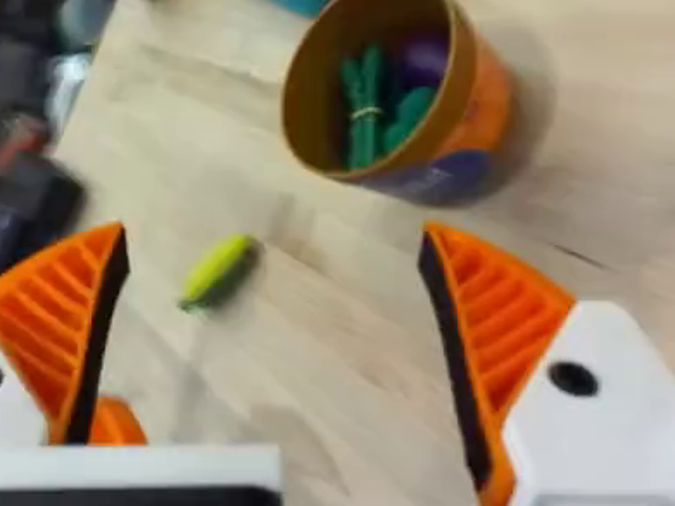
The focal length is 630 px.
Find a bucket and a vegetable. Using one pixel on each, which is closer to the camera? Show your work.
Bucket: pixel (399, 82), depth ≈ 44.8 cm
Vegetable: pixel (214, 266), depth ≈ 57.0 cm
Depths: 44.8 < 57.0
Closer: bucket
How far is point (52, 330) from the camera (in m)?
0.137
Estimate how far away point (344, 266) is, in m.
0.496
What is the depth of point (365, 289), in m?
0.476
